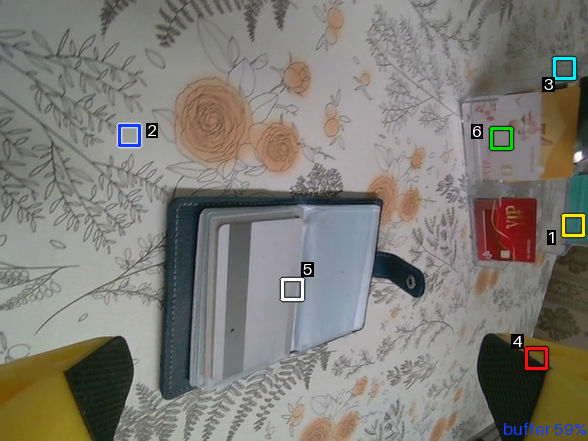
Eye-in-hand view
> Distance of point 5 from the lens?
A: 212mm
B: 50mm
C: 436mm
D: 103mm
A
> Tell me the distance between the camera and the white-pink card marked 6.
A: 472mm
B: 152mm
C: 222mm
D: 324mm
D
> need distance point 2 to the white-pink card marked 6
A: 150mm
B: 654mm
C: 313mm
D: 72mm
C
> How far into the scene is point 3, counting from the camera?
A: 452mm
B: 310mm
B
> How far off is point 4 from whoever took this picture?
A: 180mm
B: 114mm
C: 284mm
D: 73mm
D
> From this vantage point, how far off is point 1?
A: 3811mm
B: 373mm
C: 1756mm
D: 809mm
B
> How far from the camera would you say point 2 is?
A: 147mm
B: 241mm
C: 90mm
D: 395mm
A
